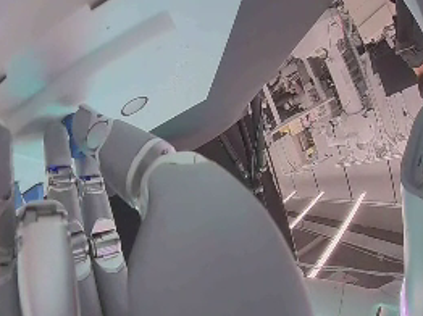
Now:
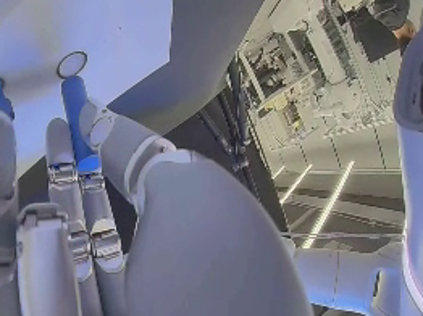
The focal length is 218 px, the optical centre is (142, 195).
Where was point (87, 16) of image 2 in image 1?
[155, 68]
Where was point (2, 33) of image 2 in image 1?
[86, 78]
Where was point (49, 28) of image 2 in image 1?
[124, 76]
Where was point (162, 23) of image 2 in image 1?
[209, 71]
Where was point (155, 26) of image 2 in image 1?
[204, 74]
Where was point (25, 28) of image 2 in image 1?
[106, 76]
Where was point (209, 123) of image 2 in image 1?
[227, 147]
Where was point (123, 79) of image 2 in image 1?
[166, 114]
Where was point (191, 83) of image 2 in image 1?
[219, 113]
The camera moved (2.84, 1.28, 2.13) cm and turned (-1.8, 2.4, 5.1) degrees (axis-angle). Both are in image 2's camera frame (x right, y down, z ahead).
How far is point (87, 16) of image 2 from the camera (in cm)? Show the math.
Same point in image 1: (155, 68)
Lens distortion: too large to triangulate
Estimated depth ≈ 10.7 cm
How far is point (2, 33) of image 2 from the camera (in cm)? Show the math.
Same point in image 1: (86, 78)
Lens distortion: too large to triangulate
Estimated depth ≈ 7.8 cm
